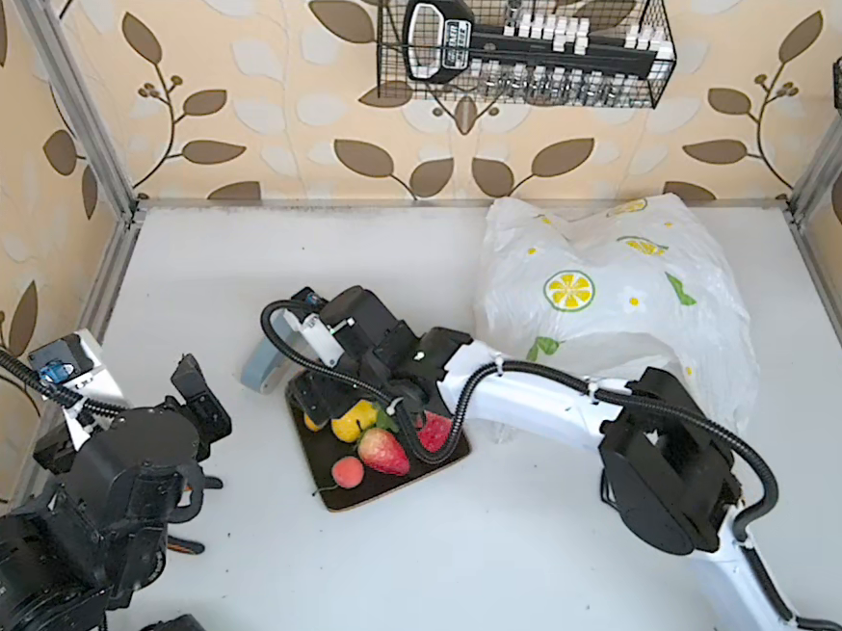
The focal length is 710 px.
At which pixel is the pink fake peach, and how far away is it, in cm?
(349, 471), 88.4 cm
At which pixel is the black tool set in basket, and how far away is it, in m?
(442, 43), 0.861 m
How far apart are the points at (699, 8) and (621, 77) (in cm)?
21.5
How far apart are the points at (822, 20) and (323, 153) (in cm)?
76.6
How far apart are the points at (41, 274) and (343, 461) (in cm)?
51.8
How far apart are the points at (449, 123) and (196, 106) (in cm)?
40.1
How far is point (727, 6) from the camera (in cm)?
97.8
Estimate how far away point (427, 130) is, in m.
1.14
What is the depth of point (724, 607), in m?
0.62
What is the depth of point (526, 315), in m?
0.93
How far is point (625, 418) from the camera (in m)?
0.57
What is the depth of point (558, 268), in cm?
92.6
